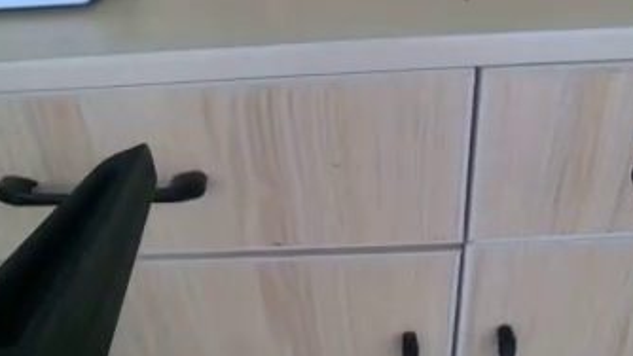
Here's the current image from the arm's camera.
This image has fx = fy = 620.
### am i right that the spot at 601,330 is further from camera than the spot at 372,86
Yes.

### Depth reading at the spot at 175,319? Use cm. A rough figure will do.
50 cm.

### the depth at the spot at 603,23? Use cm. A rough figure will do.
33 cm.

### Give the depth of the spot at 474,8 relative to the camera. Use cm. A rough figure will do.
36 cm.

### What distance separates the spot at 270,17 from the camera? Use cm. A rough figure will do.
37 cm.

